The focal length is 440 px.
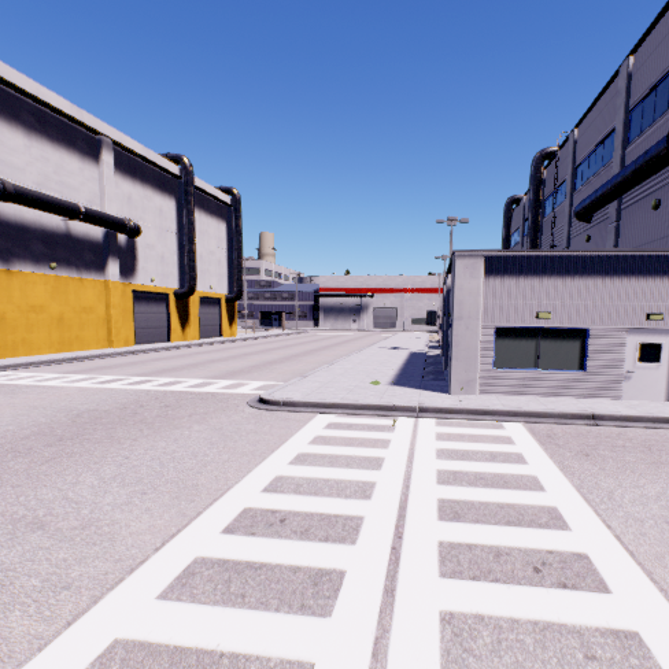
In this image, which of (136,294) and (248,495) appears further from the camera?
(136,294)

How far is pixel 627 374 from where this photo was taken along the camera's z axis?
45.5ft

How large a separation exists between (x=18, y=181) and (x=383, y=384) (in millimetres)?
24917

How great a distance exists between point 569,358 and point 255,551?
1287cm

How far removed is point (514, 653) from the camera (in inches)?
140

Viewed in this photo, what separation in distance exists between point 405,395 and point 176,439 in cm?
748

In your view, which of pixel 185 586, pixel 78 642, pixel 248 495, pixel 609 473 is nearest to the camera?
pixel 78 642

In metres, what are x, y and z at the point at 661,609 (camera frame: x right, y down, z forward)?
(3.37, 2.83, 4.03)

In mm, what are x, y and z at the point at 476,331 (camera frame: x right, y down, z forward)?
(4906, -65, 14699)

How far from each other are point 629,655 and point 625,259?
13482 mm

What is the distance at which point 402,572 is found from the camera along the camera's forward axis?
4853 mm

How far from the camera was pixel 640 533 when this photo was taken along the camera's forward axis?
5.56 m

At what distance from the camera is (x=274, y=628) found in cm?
402

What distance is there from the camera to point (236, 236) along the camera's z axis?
169ft

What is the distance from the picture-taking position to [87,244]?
107ft

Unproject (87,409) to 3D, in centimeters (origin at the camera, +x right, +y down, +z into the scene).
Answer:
(-748, 236, 1398)

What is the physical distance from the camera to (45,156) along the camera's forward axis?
29532 millimetres

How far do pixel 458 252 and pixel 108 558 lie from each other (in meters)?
12.9

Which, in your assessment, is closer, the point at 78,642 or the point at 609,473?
the point at 78,642

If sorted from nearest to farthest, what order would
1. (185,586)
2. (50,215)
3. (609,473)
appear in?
(185,586), (609,473), (50,215)

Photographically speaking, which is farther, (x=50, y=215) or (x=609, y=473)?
(x=50, y=215)

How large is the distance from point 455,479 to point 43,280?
97.7 ft

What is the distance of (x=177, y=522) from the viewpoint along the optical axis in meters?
6.25
